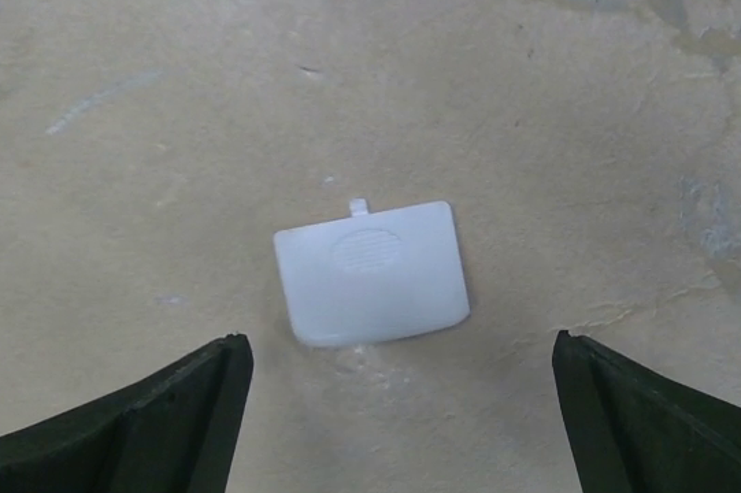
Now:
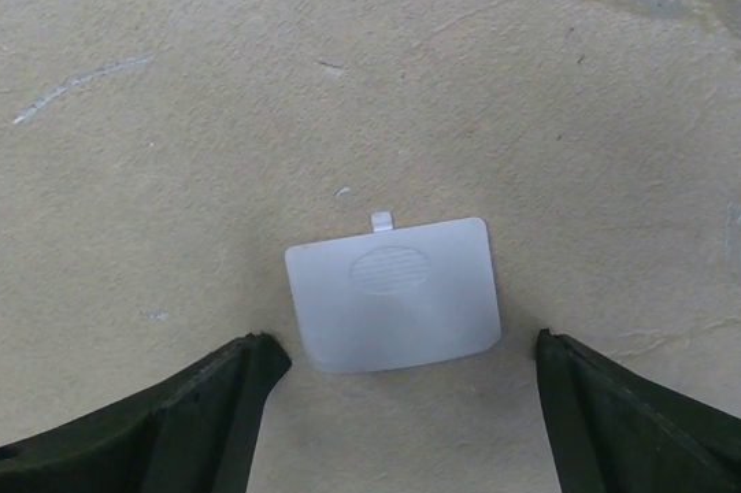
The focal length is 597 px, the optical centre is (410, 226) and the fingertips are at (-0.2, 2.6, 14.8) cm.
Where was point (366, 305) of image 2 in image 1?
[346, 283]
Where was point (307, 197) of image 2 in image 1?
[296, 187]
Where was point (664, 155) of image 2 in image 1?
[615, 135]
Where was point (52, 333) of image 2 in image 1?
[80, 319]
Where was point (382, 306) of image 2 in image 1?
[360, 283]
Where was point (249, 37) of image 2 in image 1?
[241, 50]
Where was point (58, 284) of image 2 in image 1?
[84, 273]
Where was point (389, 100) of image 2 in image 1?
[364, 98]
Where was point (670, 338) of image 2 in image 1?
[637, 308]
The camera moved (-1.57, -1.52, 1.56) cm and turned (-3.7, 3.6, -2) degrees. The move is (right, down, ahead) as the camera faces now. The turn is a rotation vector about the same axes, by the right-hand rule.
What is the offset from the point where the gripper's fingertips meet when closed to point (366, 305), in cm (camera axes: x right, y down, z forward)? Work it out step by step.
Same point in image 1: (346, 283)
Lens distortion: small
Corrected for the turn = (346, 283) rotated by (3.7, -3.6, 2) degrees = (307, 242)
Shift in y = 242 - 305 = -63 px
Pixels from centre = 242 - 226 = 16 px
Depth = (focal length * move down - pixels from centre * move ahead) / shift = (597 * (-1.52) - 16 * 1.56) / (-63) = (-907.44 - 24.96) / (-63) = -932.4 / (-63) = 14.8 cm
Right of the camera = (x - centre x) * depth / focal length = (366 - 410) * 14.8 / 597 = -1.1 cm
Down from the camera = (y - centre y) * depth / focal length = (305 - 226) * 14.8 / 597 = 2.0 cm
From the fingertips = (right, down, depth) - fingertips = (-1.1, 2.0, 14.8) - (-0.2, 2.6, 14.8) = (-0.9, -0.6, 0.0) cm
Between the fingers? yes
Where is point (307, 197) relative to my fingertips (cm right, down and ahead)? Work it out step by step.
Same point in image 1: (296, 187)
Lens distortion: small
Corrected for the turn = (296, 187) rotated by (3.7, -3.6, 2) degrees = (258, 143)
Shift in y = 143 - 197 = -54 px
Pixels from centre = 143 - 226 = -83 px
Depth = (focal length * move down - pixels from centre * move ahead) / shift = (597 * (-1.52) - (-83) * 1.56) / (-54) = (-907.44 - (-129.48)) / (-54) = -777.96 / (-54) = 14.4 cm
Right of the camera = (x - centre x) * depth / focal length = (307 - 410) * 14.4 / 597 = -2.5 cm
Down from the camera = (y - centre y) * depth / focal length = (197 - 226) * 14.4 / 597 = -0.7 cm
From the fingertips = (right, down, depth) - fingertips = (-2.5, -0.7, 14.4) - (-0.2, 2.6, 14.8) = (-2.3, -3.3, -0.4) cm
Between the fingers? no
